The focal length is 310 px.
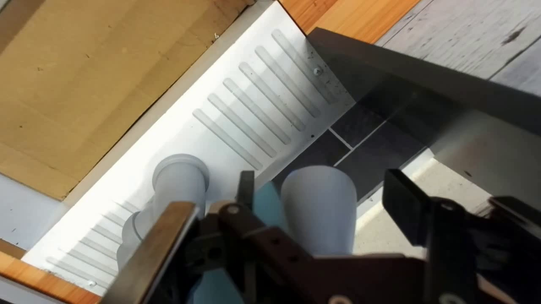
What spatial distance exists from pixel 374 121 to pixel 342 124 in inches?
1.36

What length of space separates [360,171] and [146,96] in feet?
0.82

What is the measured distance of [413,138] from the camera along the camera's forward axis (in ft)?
0.69

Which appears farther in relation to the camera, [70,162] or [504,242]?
[70,162]

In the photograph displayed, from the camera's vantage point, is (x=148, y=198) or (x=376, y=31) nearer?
(x=376, y=31)

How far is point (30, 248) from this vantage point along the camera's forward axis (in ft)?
0.96

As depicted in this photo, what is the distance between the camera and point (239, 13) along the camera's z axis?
0.33 m

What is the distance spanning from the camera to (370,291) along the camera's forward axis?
0.08 meters

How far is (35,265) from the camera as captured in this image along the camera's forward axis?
11.62 inches

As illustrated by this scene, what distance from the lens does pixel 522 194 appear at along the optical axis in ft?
0.43

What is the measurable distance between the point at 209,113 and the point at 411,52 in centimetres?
16.5

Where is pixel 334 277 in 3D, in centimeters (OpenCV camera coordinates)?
(1.6, 3.1, 7.7)

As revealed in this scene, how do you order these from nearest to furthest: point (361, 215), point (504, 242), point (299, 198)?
1. point (504, 242)
2. point (299, 198)
3. point (361, 215)

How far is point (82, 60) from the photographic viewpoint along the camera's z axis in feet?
1.03

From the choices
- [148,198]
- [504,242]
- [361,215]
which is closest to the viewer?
[504,242]

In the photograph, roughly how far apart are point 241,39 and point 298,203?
152 mm

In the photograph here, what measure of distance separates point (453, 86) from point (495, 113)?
0.074 feet

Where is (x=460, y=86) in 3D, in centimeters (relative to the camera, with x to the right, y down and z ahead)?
(7.4, -2.5, 12.0)

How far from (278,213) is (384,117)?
0.369ft

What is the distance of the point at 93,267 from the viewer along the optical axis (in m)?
0.31

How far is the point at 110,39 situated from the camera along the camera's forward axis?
0.31 metres

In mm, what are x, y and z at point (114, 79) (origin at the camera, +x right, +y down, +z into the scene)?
(-166, -78, 330)

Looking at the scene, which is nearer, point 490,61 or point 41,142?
point 490,61
